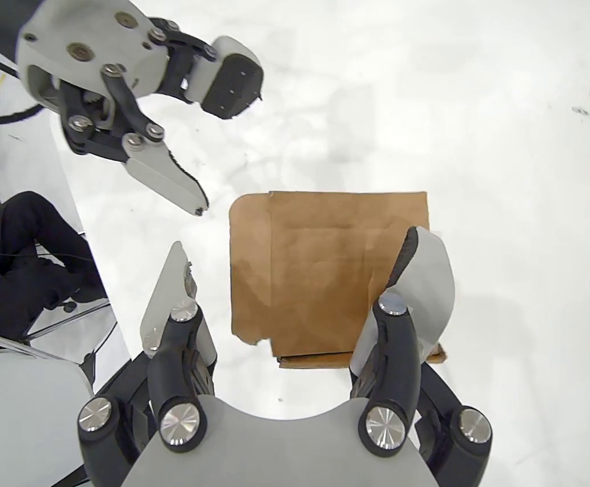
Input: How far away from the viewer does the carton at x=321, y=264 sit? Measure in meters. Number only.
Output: 0.125
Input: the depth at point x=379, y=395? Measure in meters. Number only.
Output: 0.064
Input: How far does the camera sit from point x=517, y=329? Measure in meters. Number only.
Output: 0.173
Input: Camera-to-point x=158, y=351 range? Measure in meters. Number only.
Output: 0.080
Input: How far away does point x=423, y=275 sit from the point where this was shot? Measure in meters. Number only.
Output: 0.090
